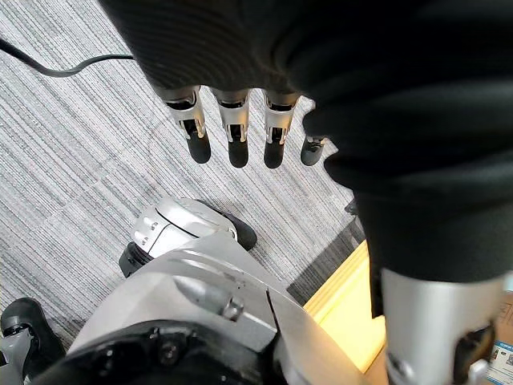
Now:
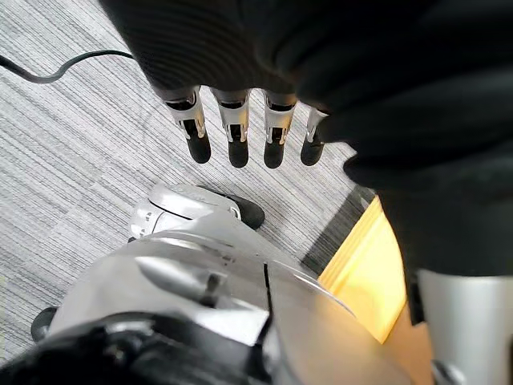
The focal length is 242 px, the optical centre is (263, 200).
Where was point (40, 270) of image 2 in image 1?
[24, 258]
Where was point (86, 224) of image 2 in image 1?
[80, 220]
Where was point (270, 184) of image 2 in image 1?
[266, 209]
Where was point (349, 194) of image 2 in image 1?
[340, 231]
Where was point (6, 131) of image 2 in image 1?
[23, 118]
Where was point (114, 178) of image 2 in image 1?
[117, 180]
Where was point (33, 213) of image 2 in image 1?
[30, 201]
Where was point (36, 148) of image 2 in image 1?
[49, 140]
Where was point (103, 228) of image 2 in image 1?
[96, 226]
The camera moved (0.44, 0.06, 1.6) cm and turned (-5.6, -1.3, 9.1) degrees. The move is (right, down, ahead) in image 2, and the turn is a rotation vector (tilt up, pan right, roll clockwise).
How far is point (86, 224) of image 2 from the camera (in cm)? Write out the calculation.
Match in image 1: (80, 220)
Lens distortion: small
With the camera's turn undone = (80, 220) rotated by (5.6, 1.3, -9.1) degrees = (93, 224)
Parallax in x = 93 - 86 = 7 px, too small to triangulate
Depth by eye ≈ 50.3 cm
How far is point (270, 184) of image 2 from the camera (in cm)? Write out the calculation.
Match in image 1: (266, 209)
Lens distortion: small
With the camera's turn undone = (266, 209) rotated by (5.6, 1.3, -9.1) degrees = (271, 184)
Parallax in x = 271 - 270 = 1 px, too small to triangulate
Depth by eye ≈ 60.8 cm
